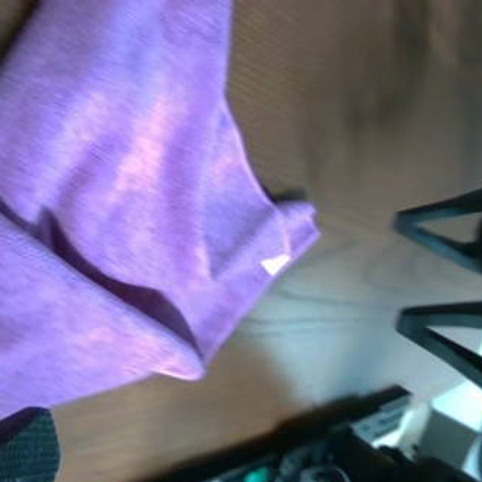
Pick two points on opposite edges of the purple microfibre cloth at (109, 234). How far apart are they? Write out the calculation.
Real size: about 18.7 cm
Edge pixels: (26, 27), (166, 374)
Apparent size = sqrt((166 - 26)^2 + (374 - 27)^2) = 374 px
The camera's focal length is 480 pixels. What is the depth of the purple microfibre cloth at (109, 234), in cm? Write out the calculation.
Distance from the camera = focal length * real size / apparent size = 480 * 18.7 / 374 = 24.0 cm
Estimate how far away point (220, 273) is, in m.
0.292
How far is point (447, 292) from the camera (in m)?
0.696
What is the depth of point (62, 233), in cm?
21.9
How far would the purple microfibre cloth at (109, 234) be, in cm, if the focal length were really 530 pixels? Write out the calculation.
Distance from the camera = focal length * real size / apparent size = 530 * 18.7 / 374 = 26.5 cm
